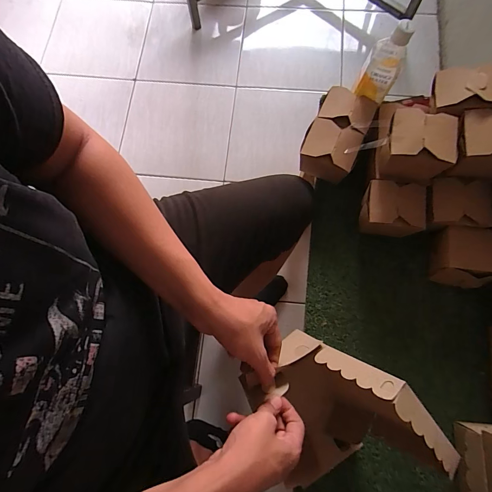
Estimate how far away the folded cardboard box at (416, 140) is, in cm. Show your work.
Endpoints: (375, 151), (457, 151)
Physical size ~ 13.9 cm
Size in the image = 457 - 375 = 82 px
Focal length ~ 320 px
Depth = focal length * physical size / size in the image = 320 * 13.9 / 82 = 54.2 cm
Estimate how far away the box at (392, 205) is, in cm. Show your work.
Endpoints: (360, 209), (426, 209)
Physical size ~ 12.2 cm
Size in the image = 426 - 360 = 66 px
Depth = focal length * physical size / size in the image = 320 * 12.2 / 66 = 59.2 cm
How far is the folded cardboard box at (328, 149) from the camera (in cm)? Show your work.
Endpoints: (333, 120), (312, 177)
Physical size ~ 11.6 cm
Size in the image = sqrt((333 - 312)**2 + (177 - 120)**2) = 61 px
Depth = focal length * physical size / size in the image = 320 * 11.6 / 61 = 60.9 cm
